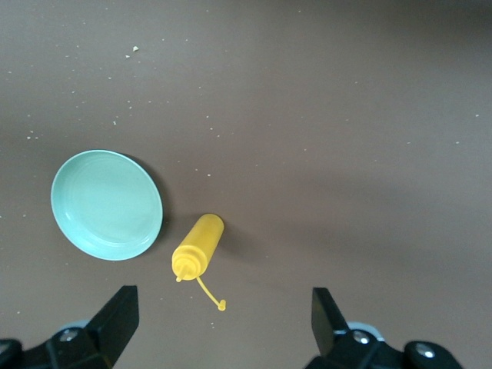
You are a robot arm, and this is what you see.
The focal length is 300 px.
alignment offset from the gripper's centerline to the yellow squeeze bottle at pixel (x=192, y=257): Left 5.8 cm, then down 5.7 cm
